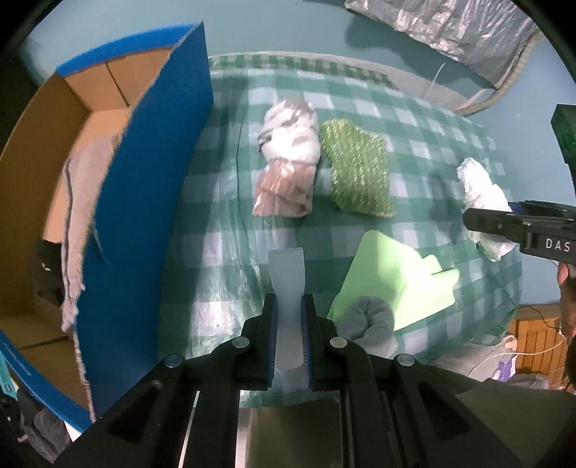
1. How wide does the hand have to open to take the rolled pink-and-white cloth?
Roughly 4.9 cm.
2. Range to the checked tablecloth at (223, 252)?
Roughly 18.5 cm.
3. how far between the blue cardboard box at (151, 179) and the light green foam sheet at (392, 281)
Roughly 22.6 cm.
